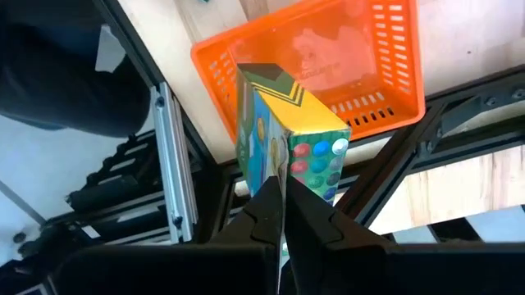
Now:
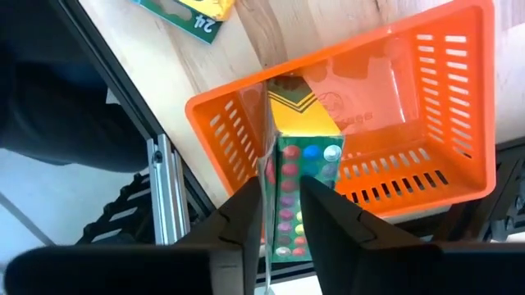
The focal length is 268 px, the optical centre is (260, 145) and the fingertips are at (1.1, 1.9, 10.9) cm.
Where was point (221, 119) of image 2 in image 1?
[218, 65]
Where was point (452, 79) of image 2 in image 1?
[395, 39]
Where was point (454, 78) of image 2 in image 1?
[396, 38]
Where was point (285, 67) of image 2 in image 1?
[267, 23]
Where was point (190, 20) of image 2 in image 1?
out of view
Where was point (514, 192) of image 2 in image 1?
[437, 124]
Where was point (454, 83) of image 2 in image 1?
[396, 43]
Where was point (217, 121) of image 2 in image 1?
[215, 66]
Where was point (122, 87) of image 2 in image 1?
[128, 37]
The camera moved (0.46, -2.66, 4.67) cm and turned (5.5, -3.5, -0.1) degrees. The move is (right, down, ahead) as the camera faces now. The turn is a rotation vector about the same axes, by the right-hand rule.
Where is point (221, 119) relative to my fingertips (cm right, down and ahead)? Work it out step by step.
In image 1: (218, 65)
Lens distortion: small
Without the rotation = (218, 65) rotated by (-5.5, 3.5, 0.1) degrees = (236, 93)
Parallax in y = 93 − 119 = -26 px
Pixels from centre = 93 − 145 = -52 px
Depth = (focal length × move down − pixels from centre × move ahead) ÷ parallax = (268 × (-2.66) − (-52) × 4.67) ÷ (-26) = (-712.88 − (-242.84)) ÷ (-26) = -470.04 ÷ (-26) = 18.1 cm
Right of the camera = (x − centre x) × depth ÷ focal length = (221 − 260) × 18.1 ÷ 268 = -2.6 cm
Down from the camera = (y − centre y) × depth ÷ focal length = (119 − 145) × 18.1 ÷ 268 = -1.8 cm
From the fingertips = (right, down, depth) − fingertips = (-2.6, -1.8, 18.1) − (1.1, 1.9, 10.9) = (-3.7, -3.7, 7.2) cm
Is that point where the fingertips would close? no
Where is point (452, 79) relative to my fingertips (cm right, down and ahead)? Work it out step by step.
In image 1: (395, 39)
Lens distortion: small
Without the rotation = (395, 39) rotated by (-5.5, 3.5, 0.1) degrees = (411, 65)
Parallax in x = 411 − 452 = -41 px
Pixels from centre = 411 − 260 = 151 px
Depth = (focal length × move right − pixels from centre × move ahead) ÷ parallax = (268 × 0.46 − 151 × 4.67) ÷ (-41) = (123.28 − 705.17) ÷ (-41) = -581.89 ÷ (-41) = 14.2 cm
Right of the camera ≈ 10.3 cm
Down from the camera ≈ -3.6 cm
From the fingertips = (right, down, depth) − fingertips = (10.3, -3.6, 14.2) − (1.1, 1.9, 10.9) = (9.2, -5.5, 3.3) cm
Is that point where the fingertips would close? no
